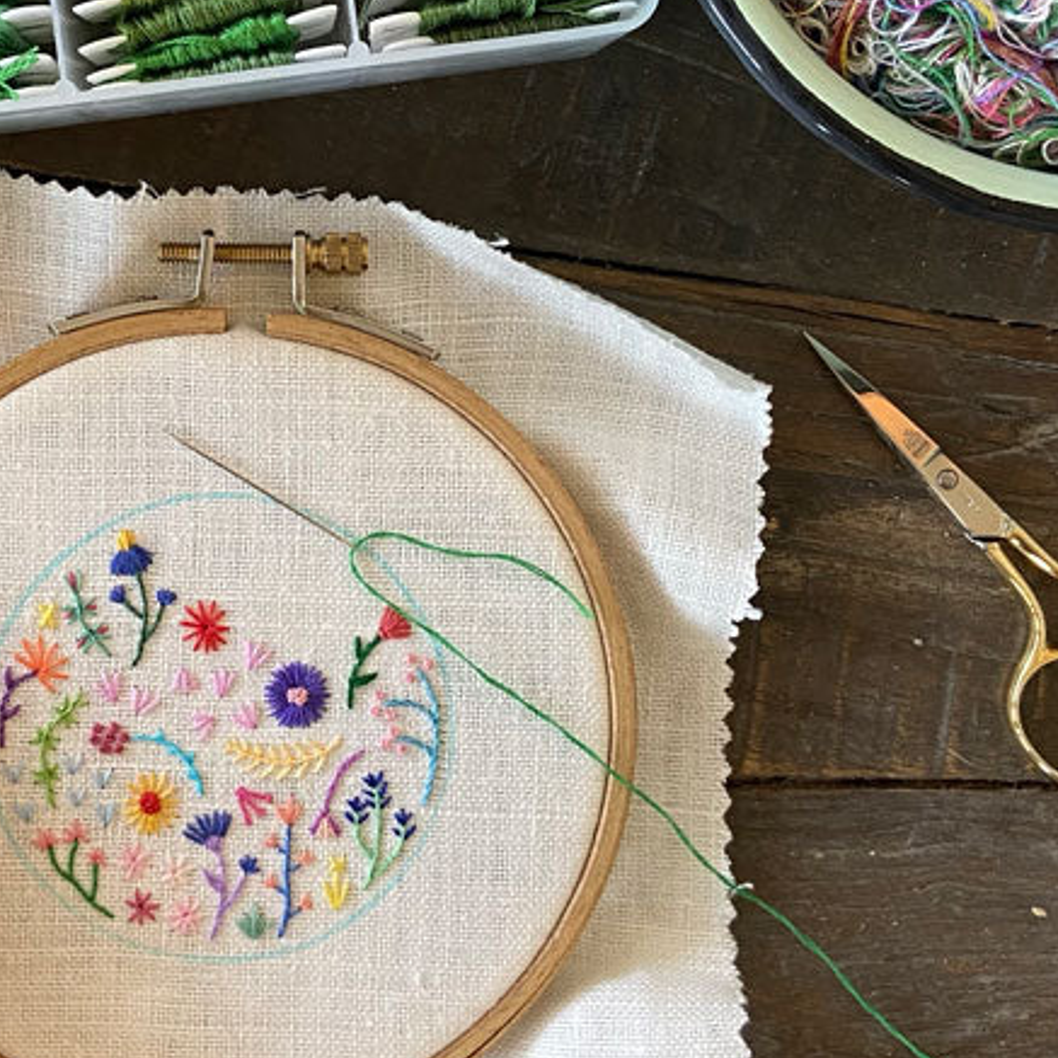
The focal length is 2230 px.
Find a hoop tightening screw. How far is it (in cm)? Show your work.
Pixel: (282, 253)
Edges: (163, 253), (369, 255)
Size in pixels = √((369 − 163)² + (255 − 253)²) = 206 px
True size ≈ 3.3 cm
Depth = focal length × true size / size in pixels = 2230 × 3.3 / 206 = 35.7 cm
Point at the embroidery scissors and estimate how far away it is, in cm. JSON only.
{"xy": [1025, 589], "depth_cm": 37.0}
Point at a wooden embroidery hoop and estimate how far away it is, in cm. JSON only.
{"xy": [490, 429], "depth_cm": 35.7}
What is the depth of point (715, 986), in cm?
36.3
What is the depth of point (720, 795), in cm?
36.8
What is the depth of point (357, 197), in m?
0.372
